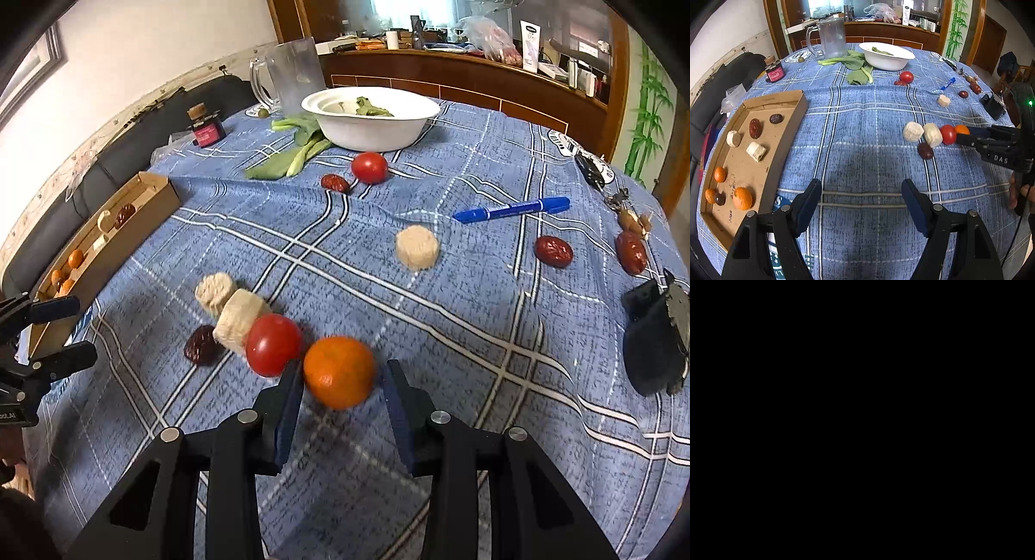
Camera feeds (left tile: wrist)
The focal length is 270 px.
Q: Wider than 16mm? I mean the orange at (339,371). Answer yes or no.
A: Yes
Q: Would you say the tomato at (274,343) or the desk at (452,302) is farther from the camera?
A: The desk
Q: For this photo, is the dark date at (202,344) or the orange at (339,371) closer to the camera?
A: The orange
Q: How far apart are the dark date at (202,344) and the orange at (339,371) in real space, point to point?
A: 87mm
